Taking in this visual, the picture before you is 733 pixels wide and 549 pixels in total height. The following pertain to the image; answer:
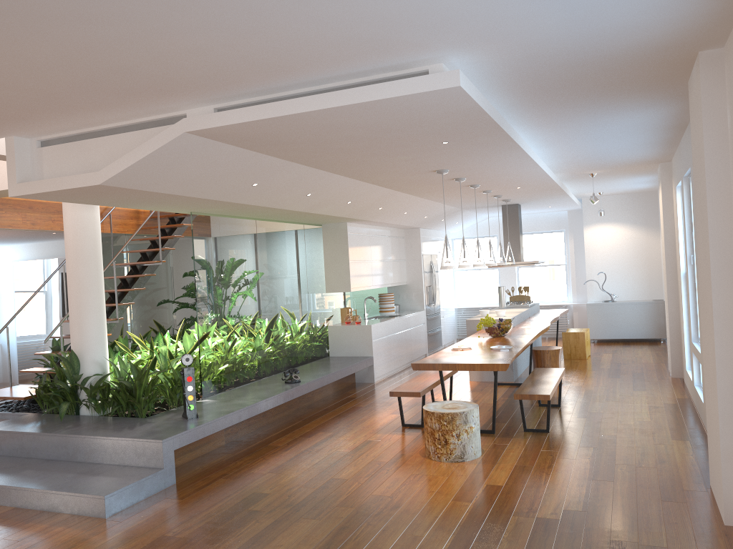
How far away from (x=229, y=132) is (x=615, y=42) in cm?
237

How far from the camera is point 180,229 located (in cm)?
887

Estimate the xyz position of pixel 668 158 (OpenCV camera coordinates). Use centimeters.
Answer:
(362, -139, 761)

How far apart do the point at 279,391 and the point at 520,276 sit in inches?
308

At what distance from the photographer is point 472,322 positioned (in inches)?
335

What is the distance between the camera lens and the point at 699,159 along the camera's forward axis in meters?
3.84

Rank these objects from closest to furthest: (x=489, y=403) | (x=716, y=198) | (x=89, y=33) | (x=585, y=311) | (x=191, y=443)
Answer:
1. (x=89, y=33)
2. (x=716, y=198)
3. (x=191, y=443)
4. (x=489, y=403)
5. (x=585, y=311)

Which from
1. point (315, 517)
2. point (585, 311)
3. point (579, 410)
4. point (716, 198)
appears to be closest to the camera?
point (716, 198)

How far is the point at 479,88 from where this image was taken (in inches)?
161

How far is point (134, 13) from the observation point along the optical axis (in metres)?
2.66

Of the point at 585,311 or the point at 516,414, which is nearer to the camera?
the point at 516,414

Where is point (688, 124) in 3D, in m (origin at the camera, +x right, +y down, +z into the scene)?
(2.85, -1.34, 5.63)

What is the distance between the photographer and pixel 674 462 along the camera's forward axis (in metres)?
4.75

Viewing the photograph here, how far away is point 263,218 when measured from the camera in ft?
24.9

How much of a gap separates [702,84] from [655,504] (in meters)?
2.55

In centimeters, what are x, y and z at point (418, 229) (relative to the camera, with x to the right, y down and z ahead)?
(91, -80, 1115)

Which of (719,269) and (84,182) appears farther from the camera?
(84,182)

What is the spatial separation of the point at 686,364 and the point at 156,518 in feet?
19.8

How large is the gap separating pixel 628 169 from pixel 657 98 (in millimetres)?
3939

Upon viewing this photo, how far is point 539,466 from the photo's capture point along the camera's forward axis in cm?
485

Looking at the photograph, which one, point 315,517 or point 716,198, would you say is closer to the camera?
point 716,198

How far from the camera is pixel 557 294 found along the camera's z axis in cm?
1288

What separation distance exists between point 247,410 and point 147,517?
5.64 feet
